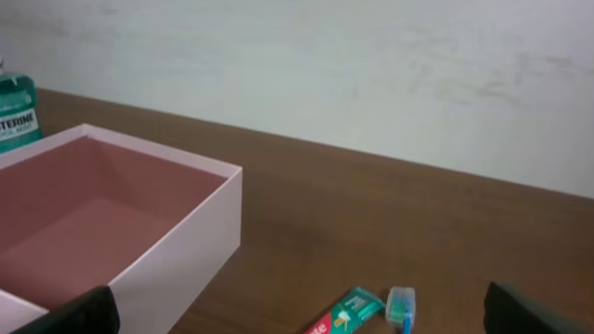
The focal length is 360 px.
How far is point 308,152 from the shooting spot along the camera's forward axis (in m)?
0.61

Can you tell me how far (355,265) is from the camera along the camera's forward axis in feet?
1.22

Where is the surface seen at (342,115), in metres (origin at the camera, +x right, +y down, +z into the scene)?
(0.077, -0.087, 0.616)

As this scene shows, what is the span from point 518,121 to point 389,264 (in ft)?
1.10

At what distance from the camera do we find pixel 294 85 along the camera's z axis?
616mm

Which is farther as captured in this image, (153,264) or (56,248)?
(56,248)

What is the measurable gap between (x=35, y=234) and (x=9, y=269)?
49 millimetres

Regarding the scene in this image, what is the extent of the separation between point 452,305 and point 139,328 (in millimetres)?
270

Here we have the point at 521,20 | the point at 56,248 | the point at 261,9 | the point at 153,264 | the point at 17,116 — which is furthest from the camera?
the point at 261,9

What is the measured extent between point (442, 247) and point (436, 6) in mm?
334

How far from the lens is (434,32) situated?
0.53 meters

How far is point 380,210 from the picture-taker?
47.0 centimetres

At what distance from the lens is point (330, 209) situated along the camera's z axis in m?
0.46

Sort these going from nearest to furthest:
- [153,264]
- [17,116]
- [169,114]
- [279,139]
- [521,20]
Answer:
1. [153,264]
2. [17,116]
3. [521,20]
4. [279,139]
5. [169,114]

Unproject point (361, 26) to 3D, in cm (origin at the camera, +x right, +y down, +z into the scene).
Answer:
(9.7, -21.2, 54.9)

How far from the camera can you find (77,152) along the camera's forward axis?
1.253 feet

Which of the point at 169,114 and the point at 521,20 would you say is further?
the point at 169,114

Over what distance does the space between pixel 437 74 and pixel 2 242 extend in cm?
57.3

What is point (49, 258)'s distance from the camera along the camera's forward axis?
1.104 feet

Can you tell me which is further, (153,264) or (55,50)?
(55,50)

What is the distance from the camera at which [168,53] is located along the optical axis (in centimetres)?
65.4

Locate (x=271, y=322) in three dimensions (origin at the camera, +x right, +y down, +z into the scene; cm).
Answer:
(-2.1, 12.9, 29.8)

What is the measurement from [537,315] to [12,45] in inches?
37.99
